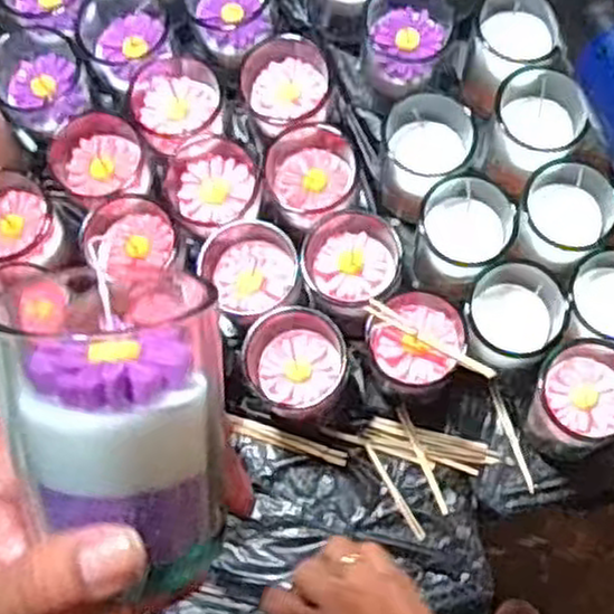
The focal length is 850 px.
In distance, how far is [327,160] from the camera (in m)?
0.65

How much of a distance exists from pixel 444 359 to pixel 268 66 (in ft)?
0.86

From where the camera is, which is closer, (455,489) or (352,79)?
(455,489)

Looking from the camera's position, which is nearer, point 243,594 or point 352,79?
point 243,594

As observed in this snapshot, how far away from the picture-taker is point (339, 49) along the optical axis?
29.45 inches

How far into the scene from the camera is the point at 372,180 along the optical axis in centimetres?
70.3

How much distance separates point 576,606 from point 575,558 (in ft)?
0.24

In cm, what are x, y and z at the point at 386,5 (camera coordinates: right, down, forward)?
(6.3, -23.6, 68.3)

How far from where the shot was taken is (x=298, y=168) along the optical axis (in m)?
0.64

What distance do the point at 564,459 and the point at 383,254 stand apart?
8.17 inches

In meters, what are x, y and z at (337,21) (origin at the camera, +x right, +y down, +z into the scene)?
(0.027, -0.242, 0.746)

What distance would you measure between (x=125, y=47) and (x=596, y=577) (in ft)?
3.39

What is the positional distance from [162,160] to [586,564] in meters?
0.97

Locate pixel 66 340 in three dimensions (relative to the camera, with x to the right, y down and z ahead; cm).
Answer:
(-7.8, 1.1, 28.6)

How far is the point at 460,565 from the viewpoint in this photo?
0.62m

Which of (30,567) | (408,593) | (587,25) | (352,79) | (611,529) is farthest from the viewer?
(611,529)

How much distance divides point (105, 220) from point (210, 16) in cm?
19.4

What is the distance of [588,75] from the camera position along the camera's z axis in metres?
0.59

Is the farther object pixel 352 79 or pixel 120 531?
pixel 352 79

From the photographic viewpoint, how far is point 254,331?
1.998 feet

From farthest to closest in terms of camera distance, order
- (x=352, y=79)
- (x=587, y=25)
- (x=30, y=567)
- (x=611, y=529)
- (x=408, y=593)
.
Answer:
1. (x=611, y=529)
2. (x=352, y=79)
3. (x=587, y=25)
4. (x=408, y=593)
5. (x=30, y=567)

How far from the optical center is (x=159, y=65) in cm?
68.5

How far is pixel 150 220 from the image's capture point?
65.0 cm
